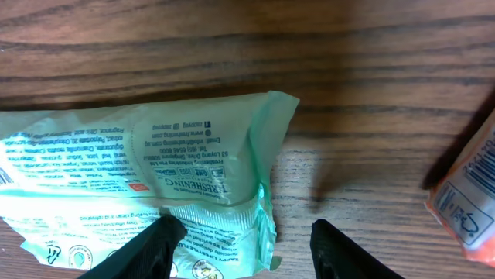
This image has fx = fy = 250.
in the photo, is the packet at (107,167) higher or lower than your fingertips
higher
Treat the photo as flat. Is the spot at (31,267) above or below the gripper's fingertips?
below
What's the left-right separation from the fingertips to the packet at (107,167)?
0.047 metres left
